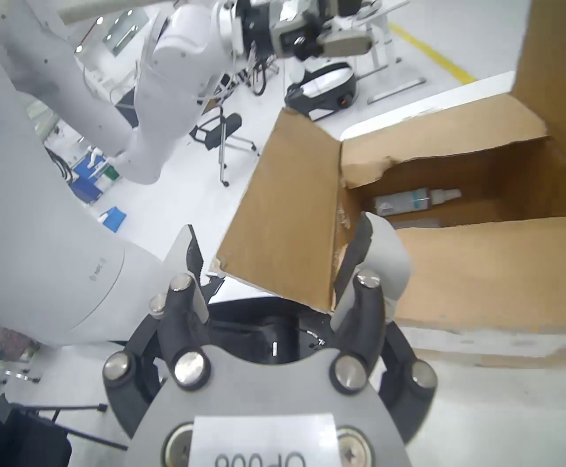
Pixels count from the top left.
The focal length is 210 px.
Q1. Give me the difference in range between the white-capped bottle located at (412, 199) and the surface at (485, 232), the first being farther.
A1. The distance from the camera to the white-capped bottle located at (412, 199) exceeds that to the surface at (485, 232) by 16.9 cm.

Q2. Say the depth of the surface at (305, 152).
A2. The photo places the surface at (305, 152) at a depth of 28.4 cm.

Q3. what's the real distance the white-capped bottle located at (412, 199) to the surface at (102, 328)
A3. The Euclidean distance from the white-capped bottle located at (412, 199) to the surface at (102, 328) measures 58.0 cm.

